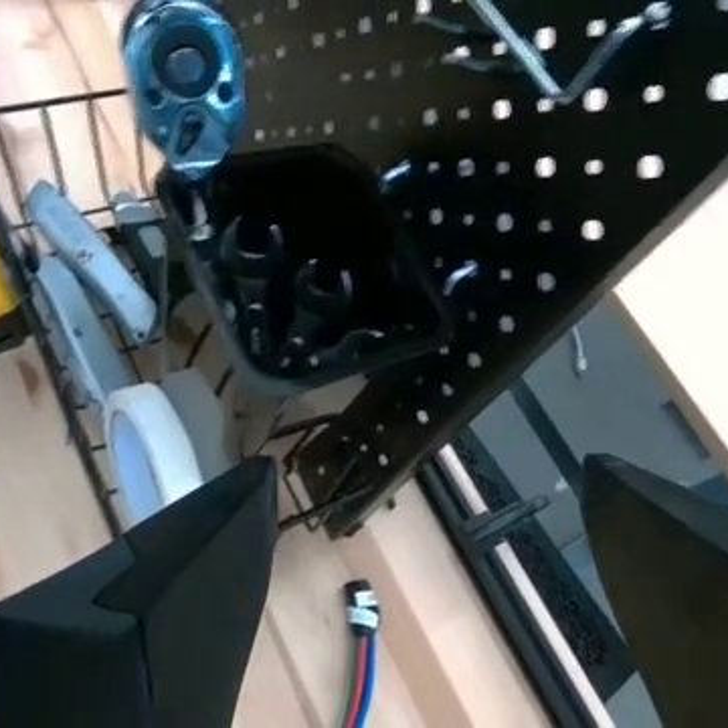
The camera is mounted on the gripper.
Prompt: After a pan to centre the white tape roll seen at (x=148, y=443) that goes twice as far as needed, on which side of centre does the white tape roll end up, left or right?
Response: Right.

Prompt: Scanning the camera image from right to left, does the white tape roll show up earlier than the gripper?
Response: No.

